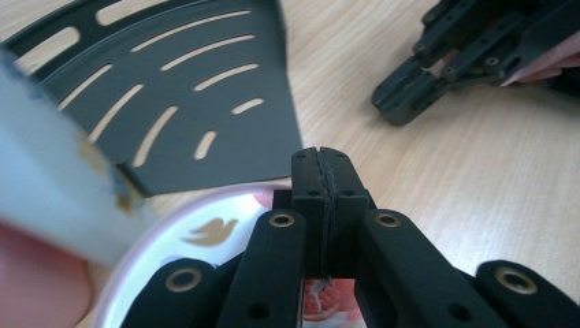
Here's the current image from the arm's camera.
Prompt: Is the spot at 363,45 nearer the camera than the spot at 277,112 is?
a) Yes
b) No
Response: b)

Prompt: Camera-wise, the spot at 67,301 or the spot at 385,51, which is closer?
a) the spot at 385,51
b) the spot at 67,301
Response: b)

Prompt: Which of these is closer to the viewer: the spot at 530,100 or the spot at 240,161?
a) the spot at 530,100
b) the spot at 240,161
Response: b)

Prompt: How far into the scene is the spot at 551,44, counting from the camera?
a) 7cm
b) 16cm
Response: b)

Prompt: Between the spot at 551,44 and the spot at 277,112, how far is it?
a) 17cm
b) 24cm
c) 34cm
d) 48cm
Response: a)

